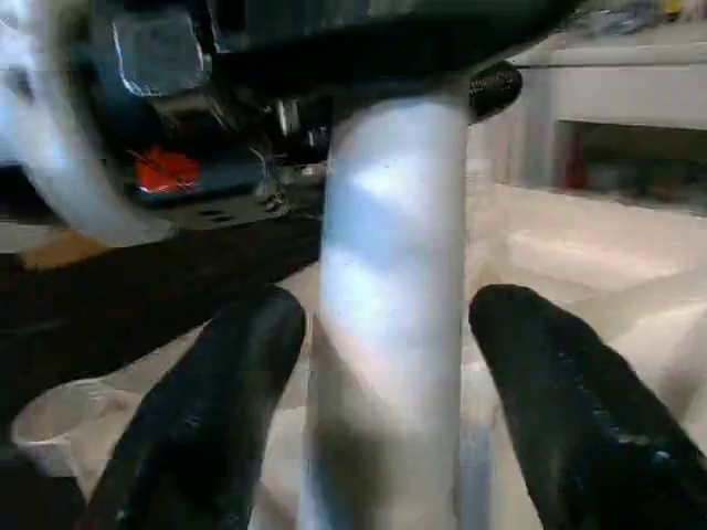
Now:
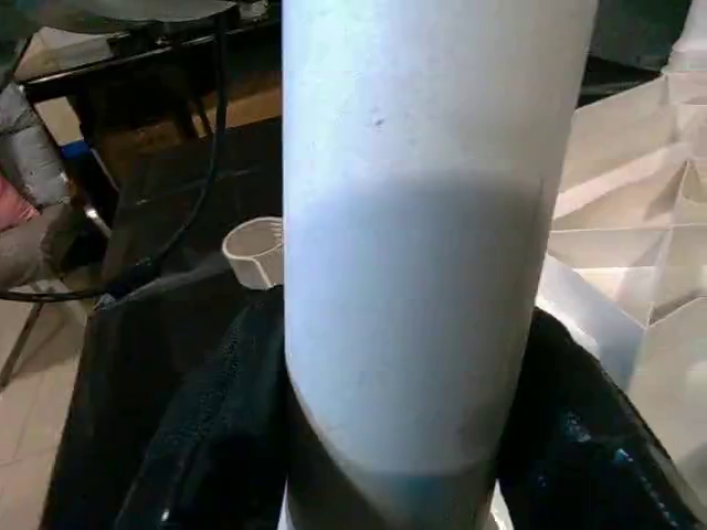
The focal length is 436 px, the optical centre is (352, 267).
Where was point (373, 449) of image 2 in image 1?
out of view
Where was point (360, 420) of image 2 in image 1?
out of view
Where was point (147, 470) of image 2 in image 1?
on the gripper
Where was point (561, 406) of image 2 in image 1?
on the gripper
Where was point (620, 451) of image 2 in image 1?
on the gripper
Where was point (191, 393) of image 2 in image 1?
on the gripper
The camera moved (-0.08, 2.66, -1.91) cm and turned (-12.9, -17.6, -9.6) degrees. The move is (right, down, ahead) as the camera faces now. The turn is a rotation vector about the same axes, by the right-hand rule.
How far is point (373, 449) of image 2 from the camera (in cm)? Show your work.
Same point in image 1: out of view, so can't triangulate
Estimated depth ≈ 6.9 cm
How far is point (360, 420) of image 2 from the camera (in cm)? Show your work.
Same point in image 1: out of view, so can't triangulate
Estimated depth ≈ 6.7 cm
